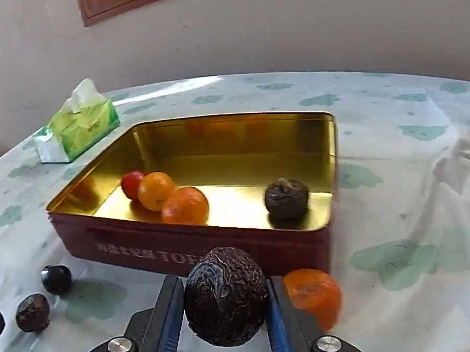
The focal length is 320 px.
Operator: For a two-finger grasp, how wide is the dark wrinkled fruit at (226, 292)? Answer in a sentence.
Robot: A grasp on the dark wrinkled fruit at (226, 292) requires a jaw opening of about 3.0 centimeters.
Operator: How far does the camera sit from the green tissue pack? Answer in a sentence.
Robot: The camera is separated from the green tissue pack by 47.1 centimeters.
